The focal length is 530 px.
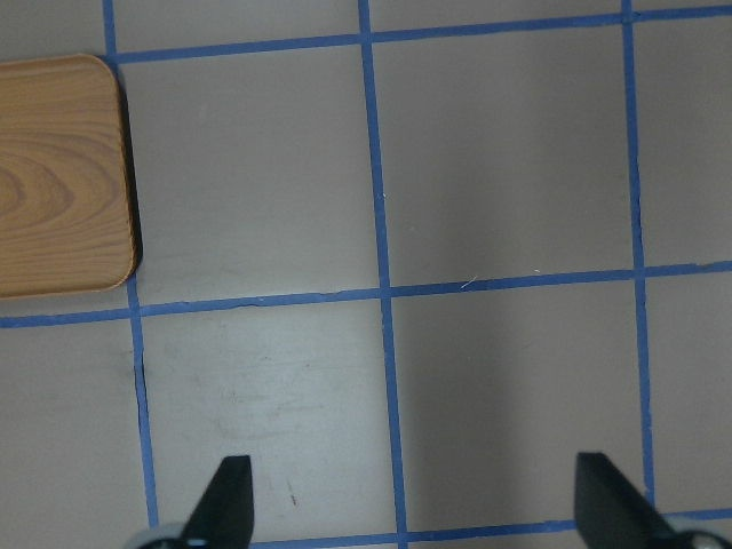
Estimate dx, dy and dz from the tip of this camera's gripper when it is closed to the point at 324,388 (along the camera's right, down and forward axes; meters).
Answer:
(-0.057, 0.053, 0.350)

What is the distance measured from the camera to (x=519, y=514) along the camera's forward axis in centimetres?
51.3

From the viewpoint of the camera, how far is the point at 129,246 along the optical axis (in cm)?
50.3

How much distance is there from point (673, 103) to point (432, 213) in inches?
9.73

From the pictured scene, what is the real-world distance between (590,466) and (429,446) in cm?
39.3

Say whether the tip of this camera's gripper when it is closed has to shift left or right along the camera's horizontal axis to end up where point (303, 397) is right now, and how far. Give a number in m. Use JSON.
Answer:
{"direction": "left", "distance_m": 0.077}

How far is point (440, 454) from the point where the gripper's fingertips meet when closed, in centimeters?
37.5

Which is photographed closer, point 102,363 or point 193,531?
point 193,531

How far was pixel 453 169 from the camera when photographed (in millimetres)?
500

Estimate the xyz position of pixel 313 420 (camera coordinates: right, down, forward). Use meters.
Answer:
(-0.055, 0.142, 0.512)

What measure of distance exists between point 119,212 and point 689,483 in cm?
60.6

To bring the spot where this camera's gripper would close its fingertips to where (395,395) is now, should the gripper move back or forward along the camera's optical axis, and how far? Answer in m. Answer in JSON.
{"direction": "forward", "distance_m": 0.350}

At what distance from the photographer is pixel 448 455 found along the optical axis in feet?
1.679

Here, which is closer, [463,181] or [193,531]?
[193,531]

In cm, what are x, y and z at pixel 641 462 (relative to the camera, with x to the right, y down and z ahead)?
(26.1, 18.3, 50.9)

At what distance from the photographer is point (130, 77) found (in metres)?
0.500

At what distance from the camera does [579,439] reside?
0.509 metres

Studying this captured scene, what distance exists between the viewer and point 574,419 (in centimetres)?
50.8

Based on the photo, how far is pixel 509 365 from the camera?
50.7cm

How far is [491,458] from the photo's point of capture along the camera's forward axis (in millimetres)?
511

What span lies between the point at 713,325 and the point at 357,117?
392mm

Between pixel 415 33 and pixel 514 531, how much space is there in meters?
0.486

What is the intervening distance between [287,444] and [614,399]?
318mm

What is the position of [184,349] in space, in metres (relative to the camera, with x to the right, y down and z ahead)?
(-0.180, 0.073, 0.511)

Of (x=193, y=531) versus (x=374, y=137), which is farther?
(x=374, y=137)
